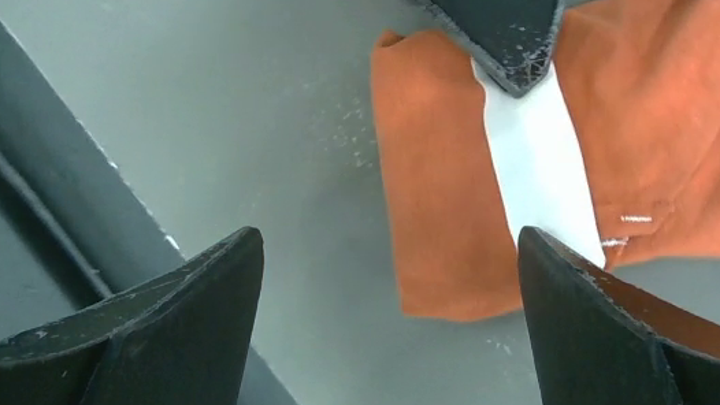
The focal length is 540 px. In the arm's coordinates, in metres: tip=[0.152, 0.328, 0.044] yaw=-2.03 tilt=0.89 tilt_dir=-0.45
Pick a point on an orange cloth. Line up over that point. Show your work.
Orange cloth: pixel (700, 84)
Spot straight below the gripper: (392, 230)
Gap right in the picture ≈ 0.095 m
Gap up in the picture ≈ 0.046 m
Picture right, in the arm's axes = (cos(yaw), sin(yaw)) = (cos(-2.03), sin(-2.03)) = (-0.443, -0.896)
Picture up, in the arm's axes = (-sin(yaw), cos(yaw)) = (0.896, -0.443)
Move = gap right · picture right + gap up · picture up = 0.095 · (-0.443, -0.896) + 0.046 · (0.896, -0.443) = (-0.001, -0.105) m
Goal = tip + move = (0.152, 0.328) + (-0.001, -0.105) = (0.151, 0.223) m
Length of the move = √((-0.001)² + (-0.105)²) = 0.105 m
Lined up before moving (within 0.02 m)? 0.105 ≥ 0.02, so no
